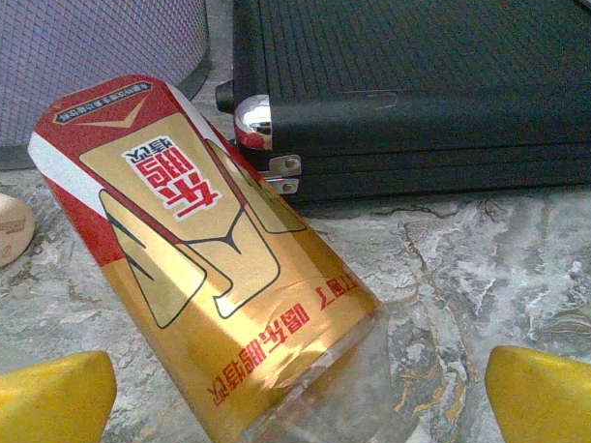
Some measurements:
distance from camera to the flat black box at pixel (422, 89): 16.0cm
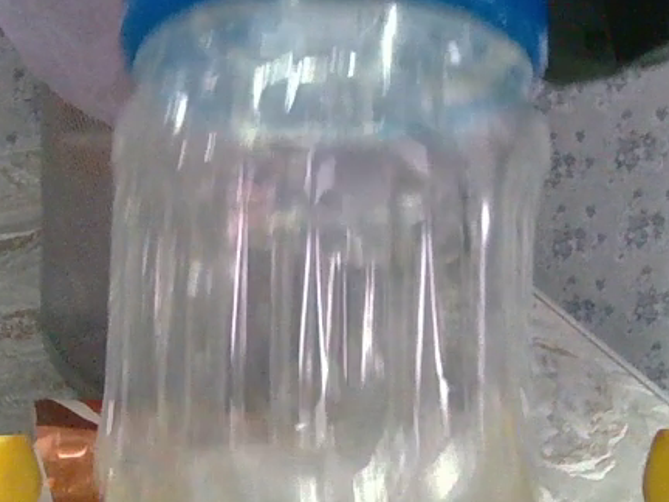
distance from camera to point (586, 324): 73.2cm
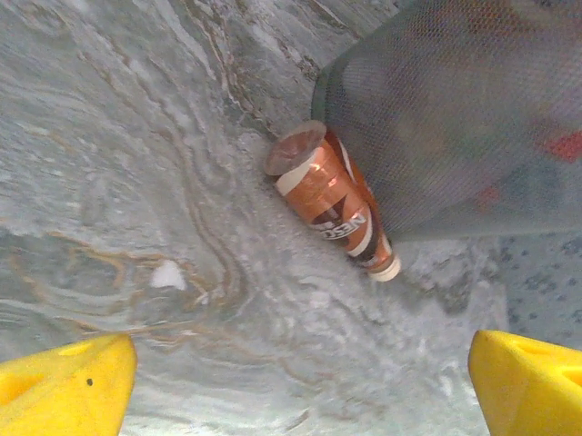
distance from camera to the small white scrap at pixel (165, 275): 21.7cm
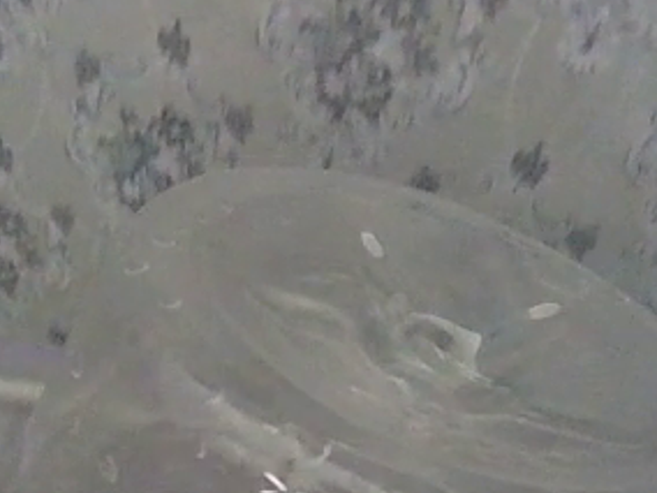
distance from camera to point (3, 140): 31.8cm
